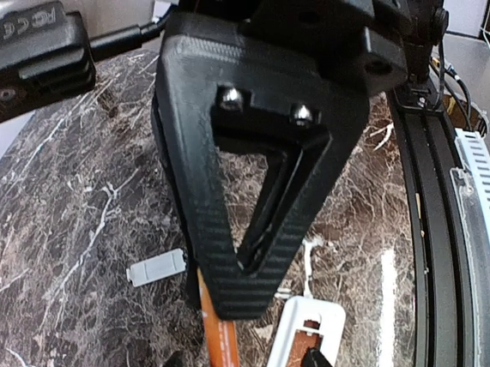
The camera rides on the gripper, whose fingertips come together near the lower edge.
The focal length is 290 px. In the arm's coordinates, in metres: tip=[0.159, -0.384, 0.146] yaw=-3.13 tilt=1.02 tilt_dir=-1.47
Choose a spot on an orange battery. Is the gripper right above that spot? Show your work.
Orange battery: pixel (220, 333)
Where the gripper would land: (246, 362)
Gap right in the image ≈ -0.007 m
Gap up in the image ≈ 0.009 m
Image right, in the arm's axes = (cos(yaw), sin(yaw)) = (cos(-3.13), sin(-3.13)) = (-1.000, -0.012)
Image up, in the arm's axes = (-sin(yaw), cos(yaw)) = (0.012, -1.000)
Move = gap right * image right + gap up * image up = -0.007 * (-1.000, -0.012) + 0.009 * (0.012, -1.000) = (0.007, -0.009) m
Target = tip + move = (0.159, -0.384) + (0.007, -0.009) = (0.166, -0.393) m
Distance to move = sqrt(0.007^2 + (-0.009)^2) = 0.011 m
Lined up (within 0.02 m)? 0.011 < 0.02, so yes
